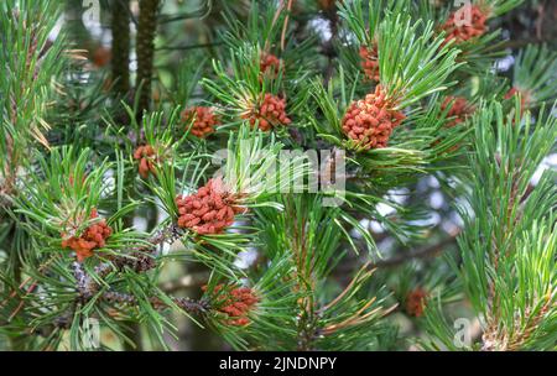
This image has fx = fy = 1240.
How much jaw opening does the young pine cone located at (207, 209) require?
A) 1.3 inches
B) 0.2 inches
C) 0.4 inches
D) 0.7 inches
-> A)
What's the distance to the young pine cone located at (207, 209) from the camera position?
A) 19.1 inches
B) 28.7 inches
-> B)
